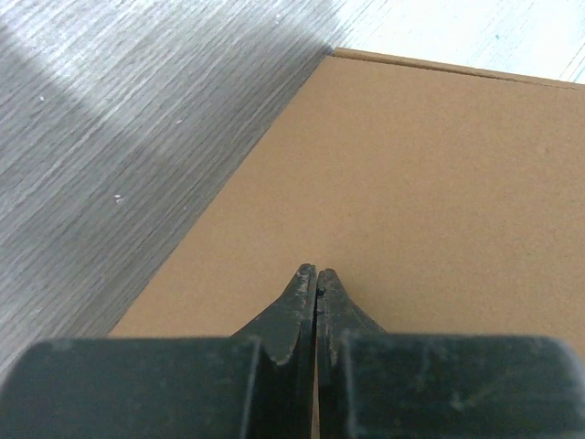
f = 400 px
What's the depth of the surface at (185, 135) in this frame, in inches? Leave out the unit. 8
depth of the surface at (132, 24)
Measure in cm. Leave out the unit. 16
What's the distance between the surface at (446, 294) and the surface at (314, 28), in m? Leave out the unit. 0.16
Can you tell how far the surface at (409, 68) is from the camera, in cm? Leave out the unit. 20
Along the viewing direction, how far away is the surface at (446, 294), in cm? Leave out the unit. 13
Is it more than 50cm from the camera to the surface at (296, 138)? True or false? false
